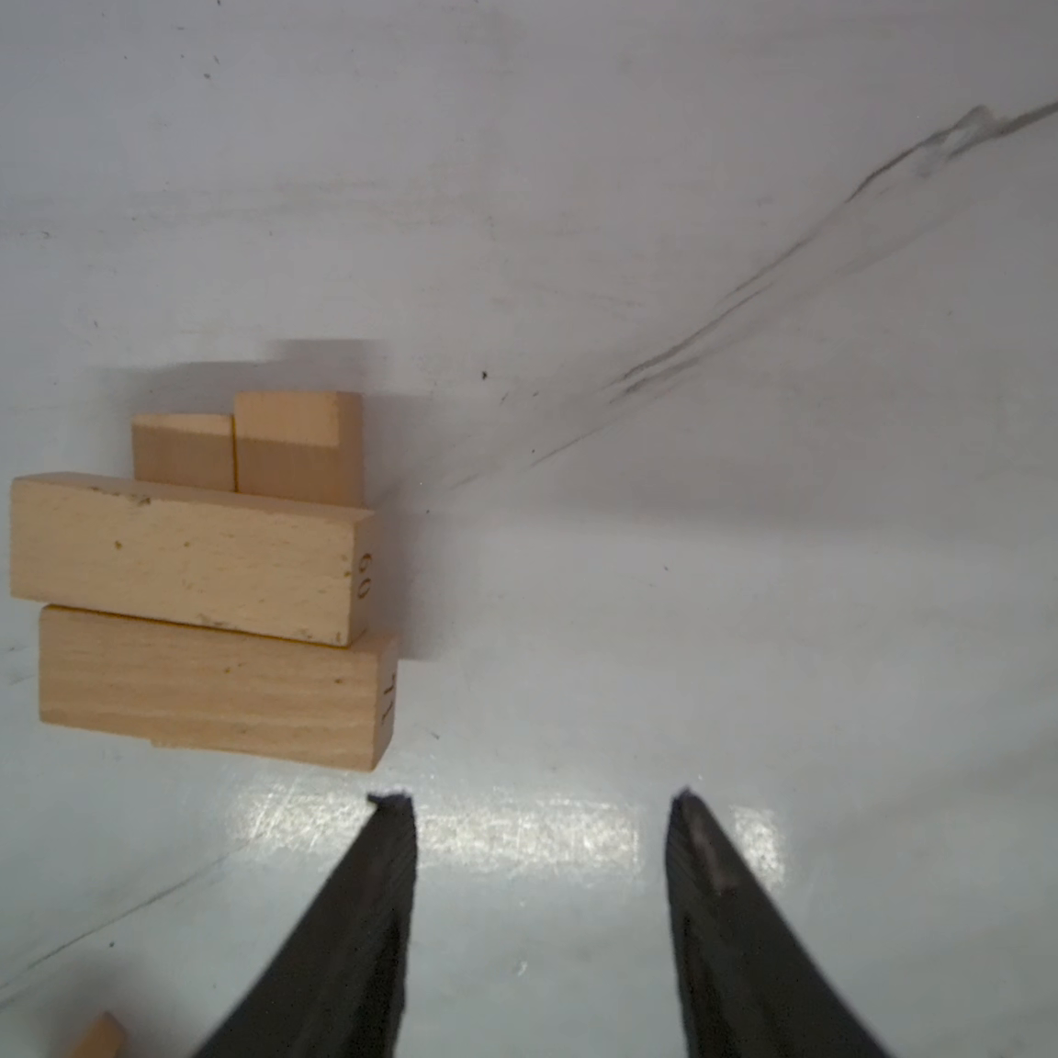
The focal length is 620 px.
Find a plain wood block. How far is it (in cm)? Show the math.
Location: (298, 432)
Opposite edges: (235, 449), (362, 449)
Size in pixels = 362 − 235 = 127 px
Actual size ≈ 2.7 cm
Distance from the camera = focal length × actual size / size in pixels = 620 × 2.7 / 127 = 13.2 cm
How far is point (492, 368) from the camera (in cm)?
14.6
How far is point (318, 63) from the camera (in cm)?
14.3
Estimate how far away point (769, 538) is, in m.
0.144
